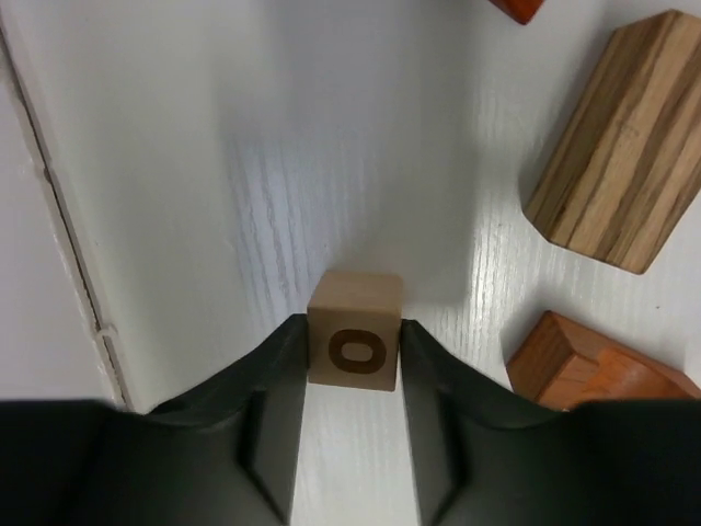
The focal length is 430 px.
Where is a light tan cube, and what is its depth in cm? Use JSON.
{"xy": [353, 333], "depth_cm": 13.7}
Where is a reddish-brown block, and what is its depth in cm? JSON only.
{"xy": [581, 367], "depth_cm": 13.1}
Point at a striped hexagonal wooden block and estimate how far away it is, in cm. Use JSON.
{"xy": [624, 143], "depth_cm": 10.7}
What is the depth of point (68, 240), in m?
0.167
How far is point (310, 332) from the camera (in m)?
0.138
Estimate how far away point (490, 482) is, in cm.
5.5
